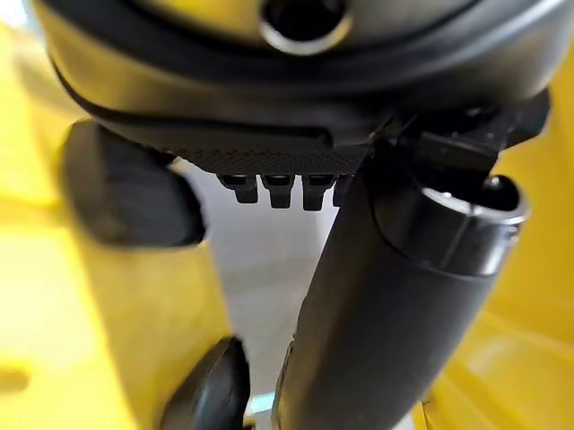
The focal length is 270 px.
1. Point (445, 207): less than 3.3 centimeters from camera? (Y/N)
N.
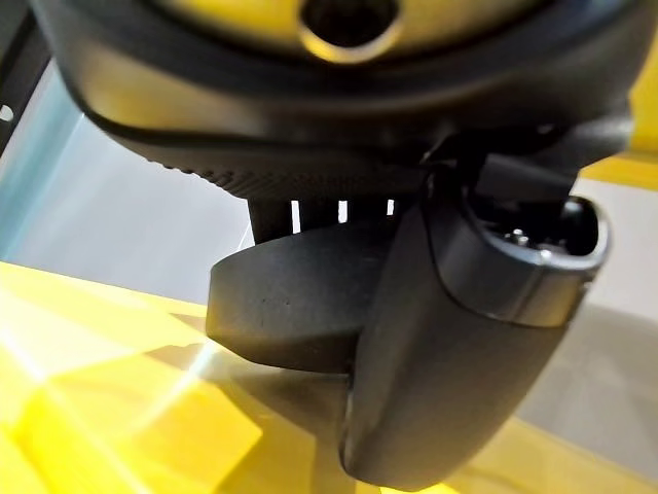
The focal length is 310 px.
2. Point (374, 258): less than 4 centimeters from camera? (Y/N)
N.
